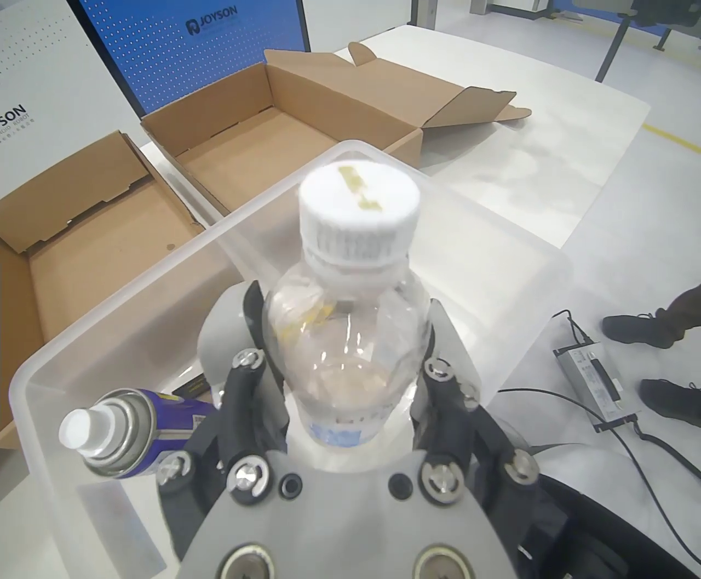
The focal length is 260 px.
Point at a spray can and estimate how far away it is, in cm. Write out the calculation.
Position in the image: (122, 437)
Edges: (125, 477), (142, 390)
Size in the image = sqrt((142 - 125)**2 + (477 - 390)**2) = 89 px
Actual size ~ 4.1 cm
Distance from the camera = focal length * actual size / size in the image = 260 * 4.1 / 89 = 12.0 cm
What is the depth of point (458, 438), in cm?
7.2
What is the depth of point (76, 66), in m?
1.35
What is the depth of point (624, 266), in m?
1.05
